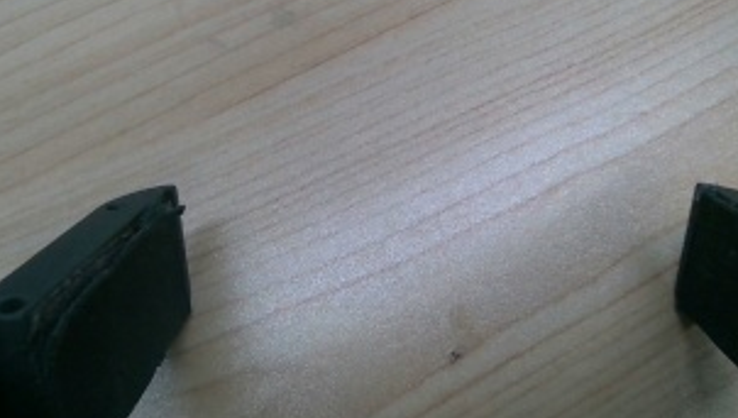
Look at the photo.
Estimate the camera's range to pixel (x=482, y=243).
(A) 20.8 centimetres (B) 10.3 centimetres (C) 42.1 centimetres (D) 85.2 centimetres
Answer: (B) 10.3 centimetres
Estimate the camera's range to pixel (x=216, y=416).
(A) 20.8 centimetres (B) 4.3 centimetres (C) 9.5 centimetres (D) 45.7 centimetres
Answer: (C) 9.5 centimetres
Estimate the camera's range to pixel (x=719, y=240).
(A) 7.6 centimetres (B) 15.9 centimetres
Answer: (A) 7.6 centimetres
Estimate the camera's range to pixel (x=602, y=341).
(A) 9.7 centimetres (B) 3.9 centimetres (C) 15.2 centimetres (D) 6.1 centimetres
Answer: (A) 9.7 centimetres
